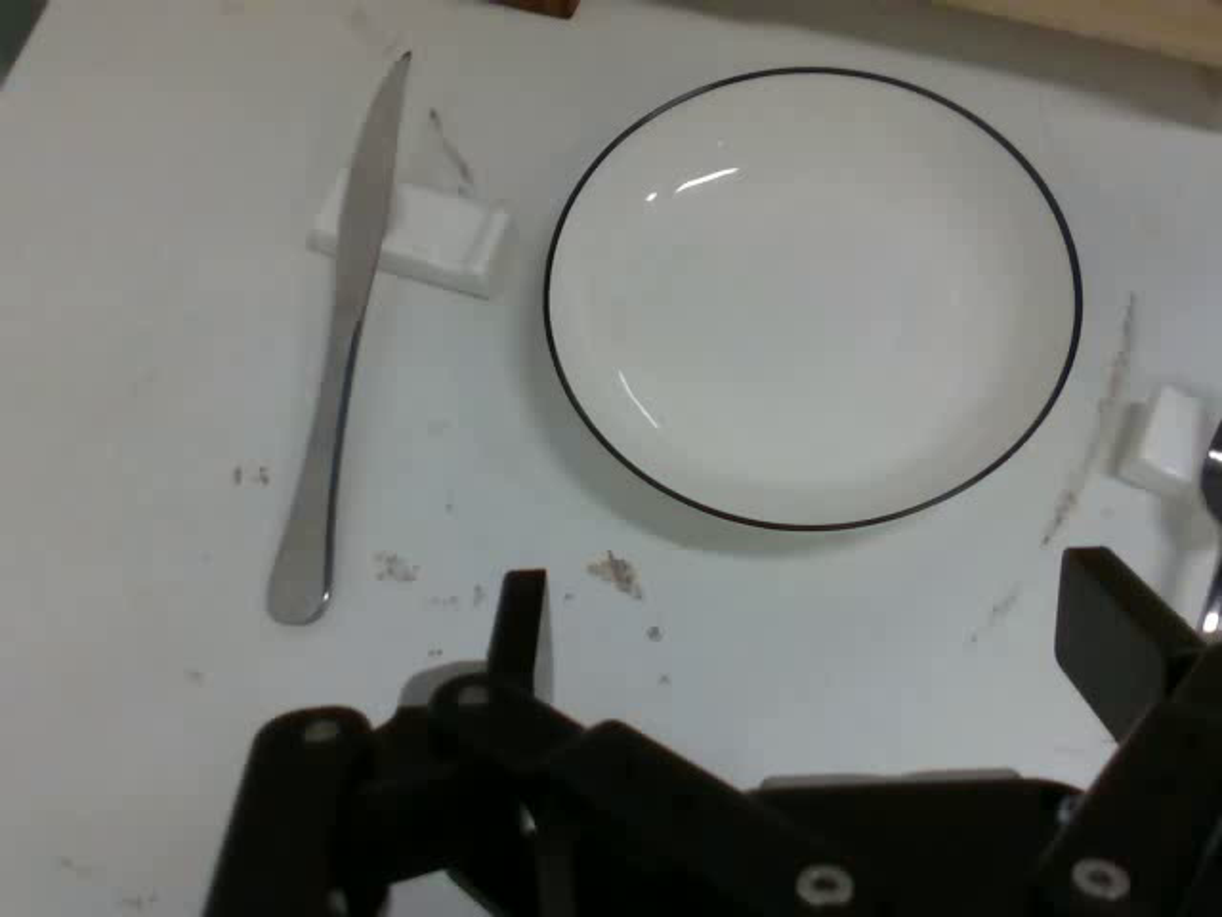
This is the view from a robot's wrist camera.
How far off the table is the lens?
380 millimeters

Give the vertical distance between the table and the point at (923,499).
15 millimeters

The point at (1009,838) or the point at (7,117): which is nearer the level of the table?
The point at (7,117)

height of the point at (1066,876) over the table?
280 millimeters

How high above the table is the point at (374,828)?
252 millimeters

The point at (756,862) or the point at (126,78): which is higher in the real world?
The point at (756,862)

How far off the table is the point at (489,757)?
257 millimeters

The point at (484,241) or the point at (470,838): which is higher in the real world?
The point at (470,838)

